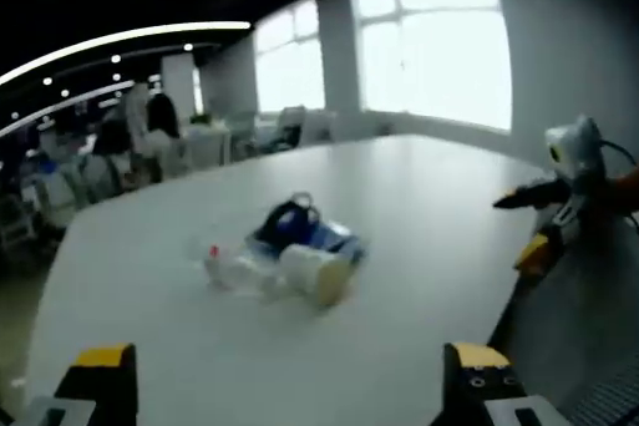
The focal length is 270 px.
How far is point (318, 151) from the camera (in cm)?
133.5
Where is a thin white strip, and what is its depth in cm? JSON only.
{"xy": [209, 25], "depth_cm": 331.9}
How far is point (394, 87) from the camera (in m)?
2.317
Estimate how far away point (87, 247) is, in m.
0.561
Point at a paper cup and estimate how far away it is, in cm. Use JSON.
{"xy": [318, 273], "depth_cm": 32.2}
